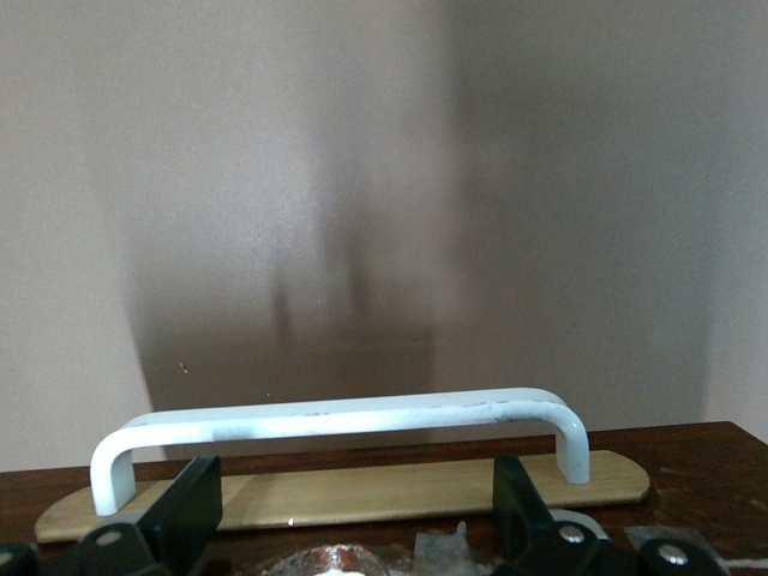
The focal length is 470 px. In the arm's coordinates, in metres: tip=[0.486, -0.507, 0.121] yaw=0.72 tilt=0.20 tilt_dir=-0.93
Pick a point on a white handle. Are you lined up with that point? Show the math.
White handle: at (484, 407)
Going straight down, the gripper lands at: (358, 469)
Gap right in the image ≈ 0.042 m
Gap up in the image ≈ 0.028 m
Image right, in the arm's axes = (cos(yaw), sin(yaw)) = (cos(0.72), sin(0.72)) = (0.752, 0.659)
Image up, in the arm's axes = (-sin(yaw), cos(yaw)) = (-0.659, 0.752)
Move = gap right × image right + gap up × image up = 0.042 × (0.752, 0.659) + 0.028 × (-0.659, 0.752) = (0.013, 0.049) m
New position = tip + move = (0.486, -0.507) + (0.013, 0.049) = (0.499, -0.458) m
Distance to move = √(0.013² + 0.049²) = 0.051 m
Lined up (within 0.02 m)? 0.051 ≥ 0.02, so no
